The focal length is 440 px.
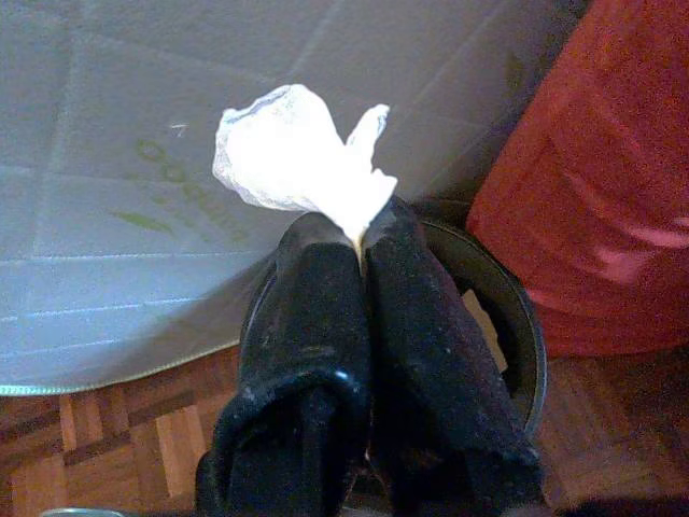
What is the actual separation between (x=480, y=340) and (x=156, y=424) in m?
0.738

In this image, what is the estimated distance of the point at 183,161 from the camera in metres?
0.261

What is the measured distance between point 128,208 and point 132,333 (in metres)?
0.251

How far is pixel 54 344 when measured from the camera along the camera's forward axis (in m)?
0.434

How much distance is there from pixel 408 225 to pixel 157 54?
0.565 ft

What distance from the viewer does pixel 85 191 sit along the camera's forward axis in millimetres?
256

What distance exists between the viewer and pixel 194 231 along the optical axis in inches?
13.36

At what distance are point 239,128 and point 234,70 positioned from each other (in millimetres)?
144

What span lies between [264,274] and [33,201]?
0.235 metres

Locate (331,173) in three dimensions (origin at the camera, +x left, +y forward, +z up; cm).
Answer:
(0.4, 9.0, 1.6)

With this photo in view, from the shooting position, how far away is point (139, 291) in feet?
1.302

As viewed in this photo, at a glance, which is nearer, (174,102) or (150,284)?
(174,102)

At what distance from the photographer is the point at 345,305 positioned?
2.34 inches

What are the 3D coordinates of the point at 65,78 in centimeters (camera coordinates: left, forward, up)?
(12.6, 18.8, 7.7)

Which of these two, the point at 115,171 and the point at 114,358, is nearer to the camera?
the point at 115,171

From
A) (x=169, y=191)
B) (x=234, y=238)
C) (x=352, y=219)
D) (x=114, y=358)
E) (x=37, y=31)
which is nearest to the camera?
(x=352, y=219)

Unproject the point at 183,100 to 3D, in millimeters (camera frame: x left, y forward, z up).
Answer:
(86, 221, 79)

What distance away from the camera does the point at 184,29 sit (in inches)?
7.33

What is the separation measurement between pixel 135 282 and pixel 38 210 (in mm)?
133

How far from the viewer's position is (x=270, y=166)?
9.2cm

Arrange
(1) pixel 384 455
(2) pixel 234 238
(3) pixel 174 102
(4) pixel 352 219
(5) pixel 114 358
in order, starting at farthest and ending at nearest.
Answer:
(5) pixel 114 358
(2) pixel 234 238
(3) pixel 174 102
(4) pixel 352 219
(1) pixel 384 455

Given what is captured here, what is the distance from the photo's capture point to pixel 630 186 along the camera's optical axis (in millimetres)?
253

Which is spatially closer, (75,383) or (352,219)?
(352,219)
